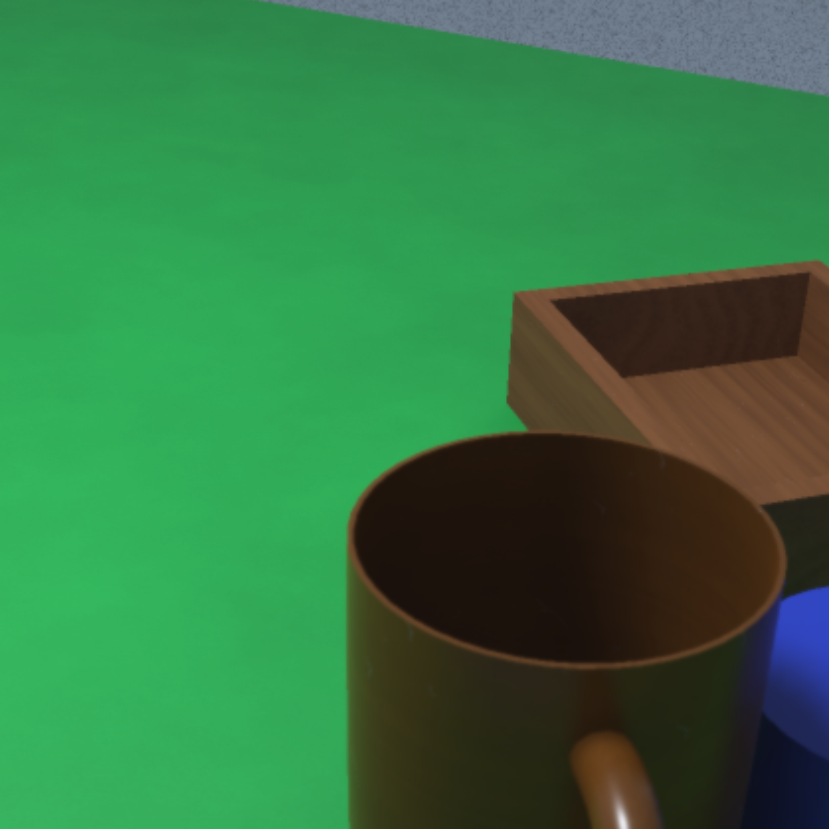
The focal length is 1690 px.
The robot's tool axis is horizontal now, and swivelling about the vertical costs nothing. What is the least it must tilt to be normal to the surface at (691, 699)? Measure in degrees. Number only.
0
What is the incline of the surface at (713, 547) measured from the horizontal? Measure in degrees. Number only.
90
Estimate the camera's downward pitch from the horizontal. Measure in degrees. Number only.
28
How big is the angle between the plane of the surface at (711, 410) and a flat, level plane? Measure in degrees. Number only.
0
